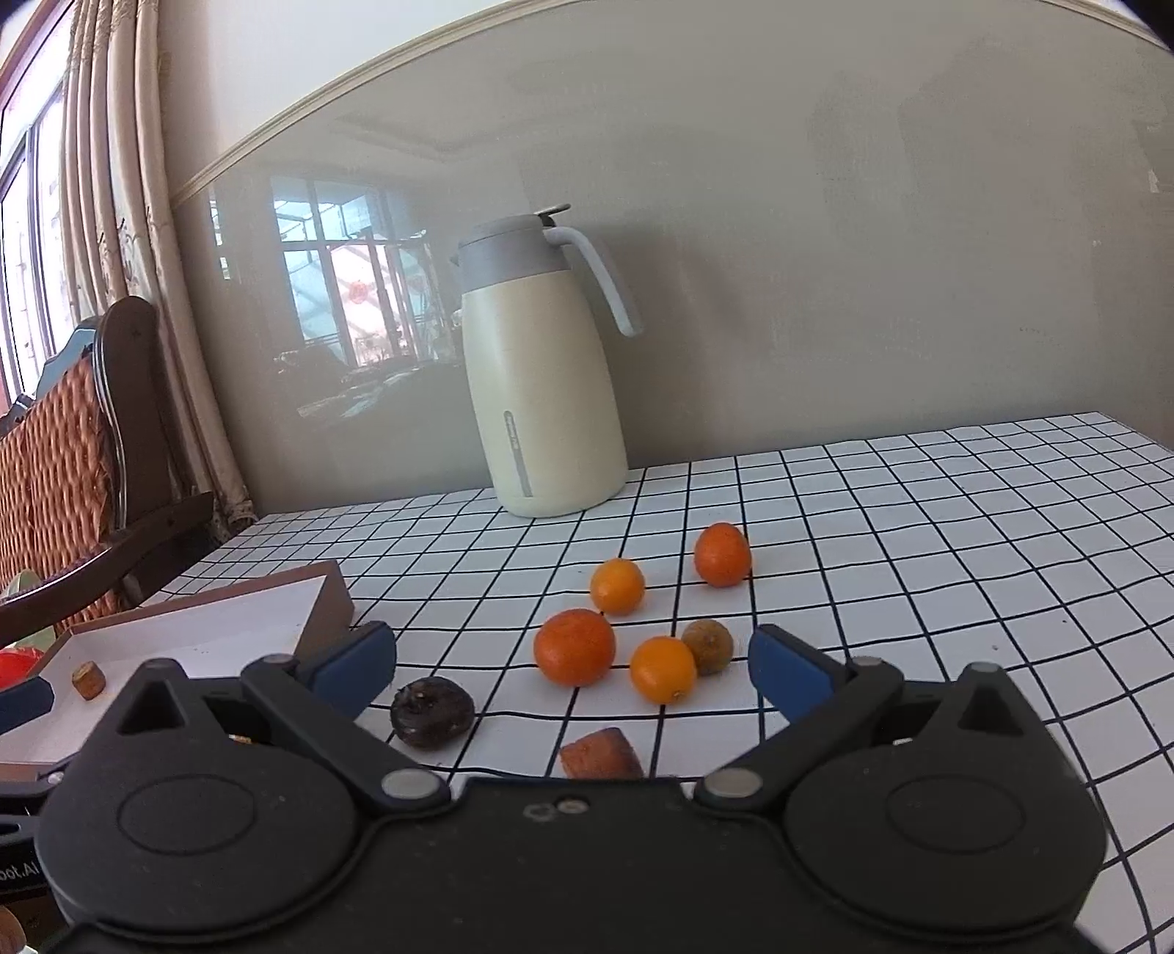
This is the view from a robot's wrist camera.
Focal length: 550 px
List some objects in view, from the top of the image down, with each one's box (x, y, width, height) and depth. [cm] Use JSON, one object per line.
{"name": "cream thermos jug", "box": [455, 205, 183, 312], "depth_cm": 45.5}
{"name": "orange fruit", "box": [693, 522, 58, 65], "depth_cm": 31.5}
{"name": "orange fruit", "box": [590, 558, 55, 57], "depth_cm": 31.6}
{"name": "white cardboard box", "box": [0, 561, 353, 218], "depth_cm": 38.4}
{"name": "orange fruit", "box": [533, 608, 83, 79], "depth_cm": 26.1}
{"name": "brown round fruit", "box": [681, 619, 53, 57], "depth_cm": 25.0}
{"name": "orange fruit", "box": [630, 636, 67, 69], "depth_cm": 23.7}
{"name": "dark round fruit", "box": [390, 677, 84, 73], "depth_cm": 24.1}
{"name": "brown cork piece", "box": [559, 727, 85, 53], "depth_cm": 19.1}

